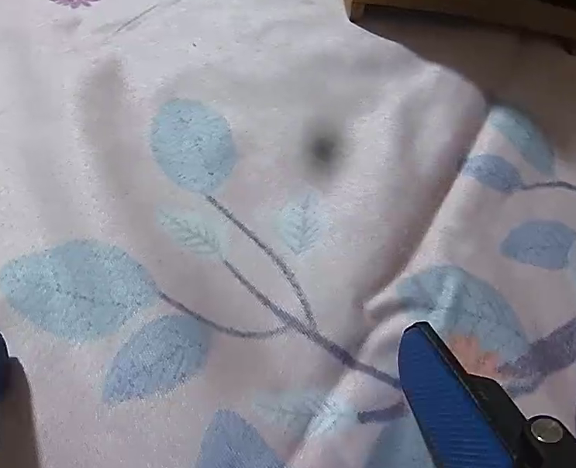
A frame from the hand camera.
When the point at (108, 146) and the point at (84, 421) are compared by distance to the camera, the closer is the point at (84, 421).
The camera is separated from the point at (39, 438) by 9 cm.
Measured from the camera, the point at (194, 276) is 12 cm away.
Of the point at (105, 224) and the point at (36, 9), the more distant from the viewpoint is the point at (36, 9).
As the crow flies, the point at (84, 421) to the point at (108, 146) is 9 cm.
